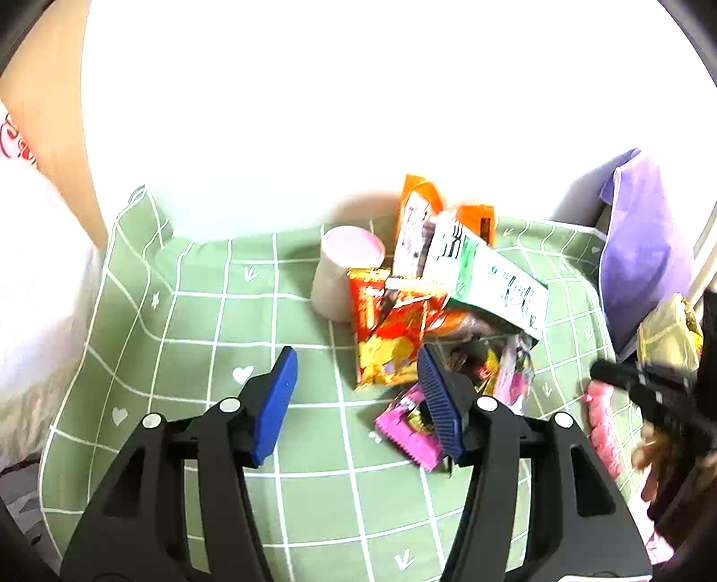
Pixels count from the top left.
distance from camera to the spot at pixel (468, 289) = 204 millimetres
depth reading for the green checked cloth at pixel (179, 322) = 196 millimetres
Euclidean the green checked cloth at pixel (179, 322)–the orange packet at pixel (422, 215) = 215 millimetres
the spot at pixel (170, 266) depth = 218 millimetres
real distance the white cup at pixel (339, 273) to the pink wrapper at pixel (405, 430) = 121 millimetres
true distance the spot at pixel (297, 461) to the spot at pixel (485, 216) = 255 millimetres
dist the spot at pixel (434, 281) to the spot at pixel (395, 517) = 169 millimetres
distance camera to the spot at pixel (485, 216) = 236 millimetres
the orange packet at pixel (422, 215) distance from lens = 200 millimetres
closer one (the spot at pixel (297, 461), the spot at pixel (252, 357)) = the spot at pixel (297, 461)
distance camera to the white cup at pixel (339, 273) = 199 millimetres
